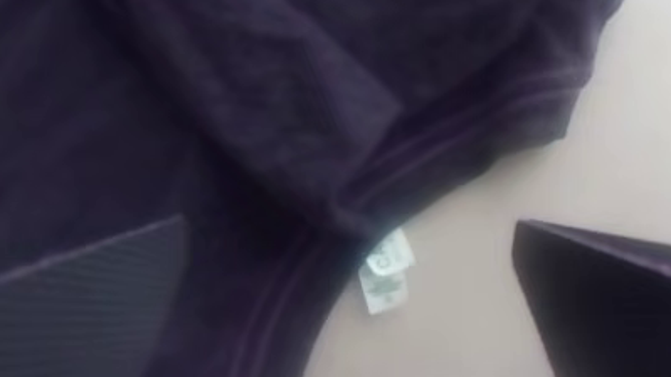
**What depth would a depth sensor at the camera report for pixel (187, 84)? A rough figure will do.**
0.21 metres

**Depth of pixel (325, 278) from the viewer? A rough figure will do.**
0.21 metres

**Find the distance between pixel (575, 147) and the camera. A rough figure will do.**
0.20 metres

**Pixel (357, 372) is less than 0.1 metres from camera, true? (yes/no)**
no

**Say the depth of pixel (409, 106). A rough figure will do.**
0.20 metres

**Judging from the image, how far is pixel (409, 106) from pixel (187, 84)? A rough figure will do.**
0.08 metres

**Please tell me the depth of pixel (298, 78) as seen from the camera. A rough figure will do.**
0.20 metres

